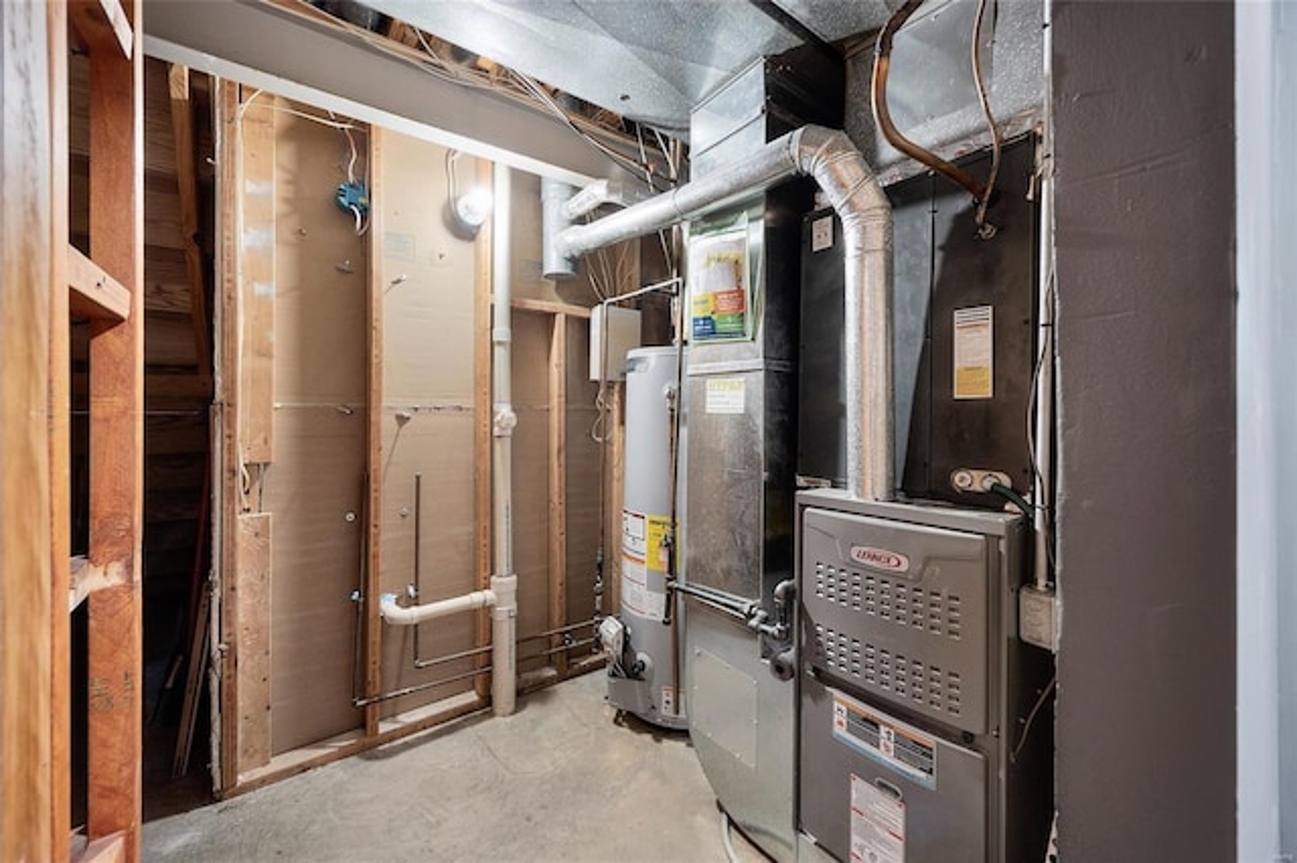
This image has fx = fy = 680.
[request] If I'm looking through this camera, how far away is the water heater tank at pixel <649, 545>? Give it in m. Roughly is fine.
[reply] 2.6 metres
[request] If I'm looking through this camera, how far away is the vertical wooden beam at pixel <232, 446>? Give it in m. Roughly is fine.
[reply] 2.2 metres
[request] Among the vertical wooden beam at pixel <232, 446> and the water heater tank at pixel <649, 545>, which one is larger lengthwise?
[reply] the vertical wooden beam
